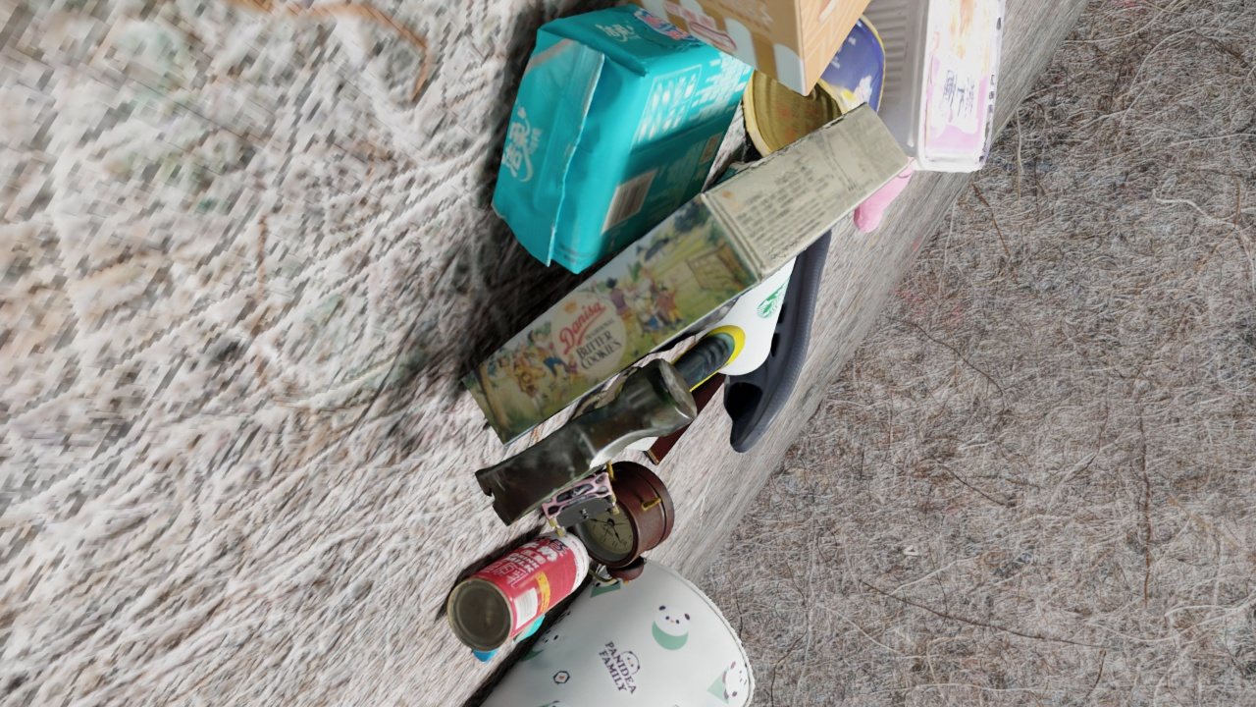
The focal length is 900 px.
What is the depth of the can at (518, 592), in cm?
68.4
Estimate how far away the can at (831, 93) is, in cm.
55.3
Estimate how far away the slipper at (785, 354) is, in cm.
86.7
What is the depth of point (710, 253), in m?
0.427
